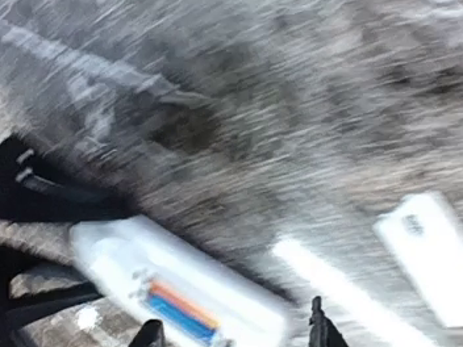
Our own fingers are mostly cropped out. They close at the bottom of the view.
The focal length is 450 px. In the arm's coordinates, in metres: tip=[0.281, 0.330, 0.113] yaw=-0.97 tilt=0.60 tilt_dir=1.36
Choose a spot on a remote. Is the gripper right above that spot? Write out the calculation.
Remote: at (179, 300)
Spot straight below the gripper: (340, 226)
Offset right in the picture ≈ -0.071 m
Offset up in the picture ≈ -0.040 m
Picture right, in the arm's axes = (cos(yaw), sin(yaw)) = (cos(-0.97), sin(-0.97)) = (0.565, -0.825)
Picture up, in the arm's axes = (-sin(yaw), cos(yaw)) = (0.825, 0.565)
Move = offset right × picture right + offset up × picture up = -0.071 × (0.565, -0.825) + (-0.040) × (0.825, 0.565) = (-0.073, 0.036) m
Target = tip + move = (0.281, 0.330) + (-0.073, 0.036) = (0.208, 0.366) m
Distance to move = √((-0.073)² + 0.036²) = 0.081 m
Lined up (within 0.02 m)? 0.081 ≥ 0.02, so no
